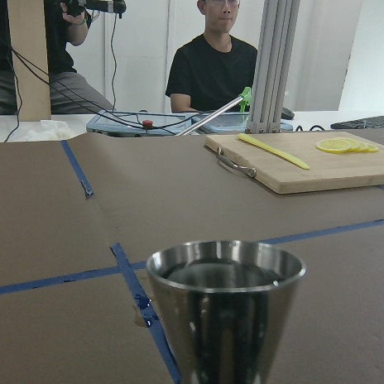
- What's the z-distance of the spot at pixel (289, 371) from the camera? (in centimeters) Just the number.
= 23.6
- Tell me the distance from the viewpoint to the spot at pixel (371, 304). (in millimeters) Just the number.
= 303
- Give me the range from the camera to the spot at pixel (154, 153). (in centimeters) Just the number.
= 62.5
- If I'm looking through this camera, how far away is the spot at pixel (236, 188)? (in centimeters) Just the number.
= 50.9
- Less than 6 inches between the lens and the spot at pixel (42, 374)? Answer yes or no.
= no
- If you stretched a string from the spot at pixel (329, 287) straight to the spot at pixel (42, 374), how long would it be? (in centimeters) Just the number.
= 22.5
